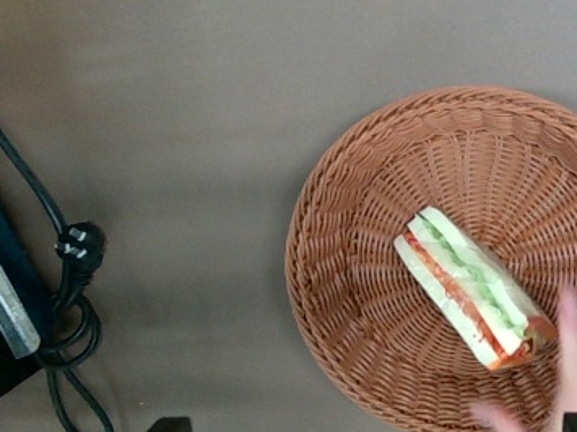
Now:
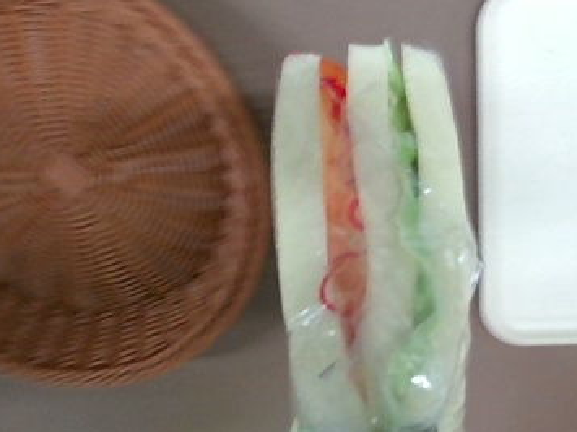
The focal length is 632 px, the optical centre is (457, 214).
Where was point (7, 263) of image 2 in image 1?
[411, 339]
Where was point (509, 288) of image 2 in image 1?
out of view
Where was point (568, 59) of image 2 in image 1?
out of view
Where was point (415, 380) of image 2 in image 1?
out of view
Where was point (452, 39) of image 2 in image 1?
out of view
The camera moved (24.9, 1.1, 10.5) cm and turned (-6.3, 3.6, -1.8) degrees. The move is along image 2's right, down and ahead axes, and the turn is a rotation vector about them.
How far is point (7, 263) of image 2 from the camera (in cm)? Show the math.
Same point in image 1: (411, 339)
Lens distortion: small
Without the rotation = (411, 339) rotated by (6.3, -3.6, 1.8) degrees = (369, 267)
Shift in x = 369 - 7 = 362 px
Pixels from centre = 369 - 457 = -88 px
Depth = (focal length · move right - pixels from centre · move ahead) / shift = (632 · 24.9 - (-88) · 10.5) / 362 = (15736.8 - (-924)) / 362 = 16660.8 / 362 = 46.0 cm
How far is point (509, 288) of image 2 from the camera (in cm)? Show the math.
Same point in image 1: out of view, so can't triangulate
Estimated depth ≈ 47.4 cm
